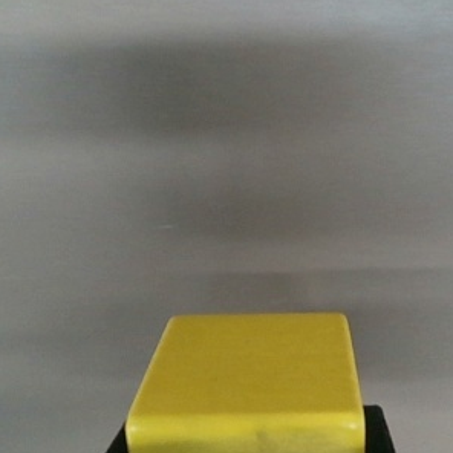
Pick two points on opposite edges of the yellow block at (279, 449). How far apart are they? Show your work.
Real span ≈ 5.1 cm
Edge pixels: (129, 449), (363, 449)
Span in pixels = 363 − 129 = 234 px
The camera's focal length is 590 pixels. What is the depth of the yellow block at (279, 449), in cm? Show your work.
Depth = focal length × real span ÷ span in pixels = 590 × 5.1 ÷ 234 = 12.9 cm
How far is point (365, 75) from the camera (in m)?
0.183
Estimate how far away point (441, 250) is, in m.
0.197
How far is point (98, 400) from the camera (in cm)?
22.1
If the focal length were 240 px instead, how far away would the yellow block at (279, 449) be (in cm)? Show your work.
Depth = focal length × real span ÷ span in pixels = 240 × 5.1 ÷ 234 = 5.2 cm
